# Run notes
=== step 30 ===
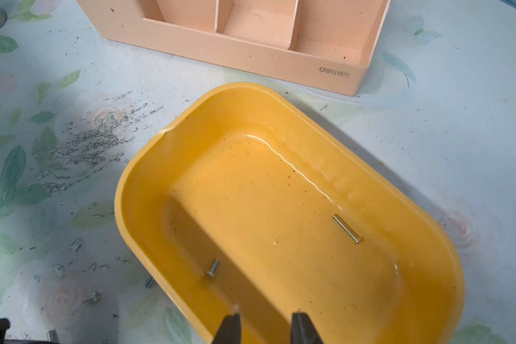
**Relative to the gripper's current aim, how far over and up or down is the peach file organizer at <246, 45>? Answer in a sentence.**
Go 1.6 cm to the left and 8.1 cm up.

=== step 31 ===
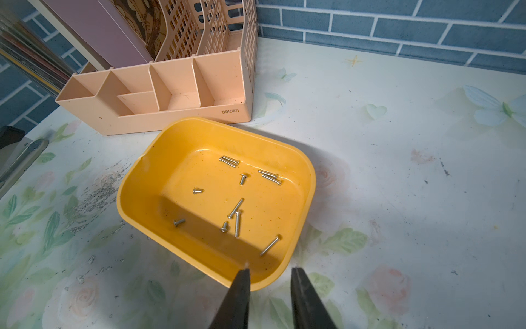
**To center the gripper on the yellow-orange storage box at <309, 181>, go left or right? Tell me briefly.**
Right, I think.

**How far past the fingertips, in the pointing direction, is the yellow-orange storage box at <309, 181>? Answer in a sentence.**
I'd say 13.7 cm.

